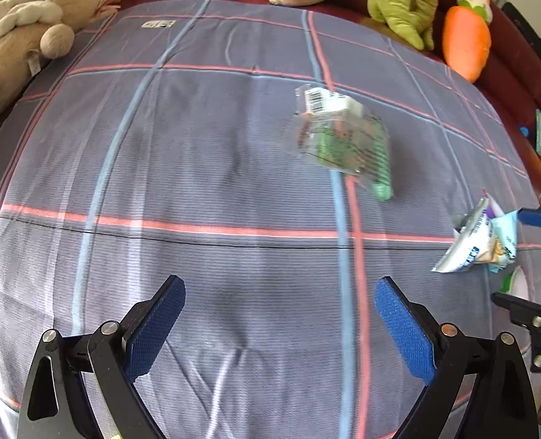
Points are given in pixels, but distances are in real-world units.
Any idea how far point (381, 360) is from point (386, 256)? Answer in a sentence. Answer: The estimated distance from point (386, 256) to point (381, 360) is 71 mm.
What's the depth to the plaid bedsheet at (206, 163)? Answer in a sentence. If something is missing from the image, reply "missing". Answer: Seen from the camera, the plaid bedsheet at (206, 163) lies at a depth of 153 mm.
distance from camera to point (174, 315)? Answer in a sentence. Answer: The range from the camera to point (174, 315) is 96 mm.
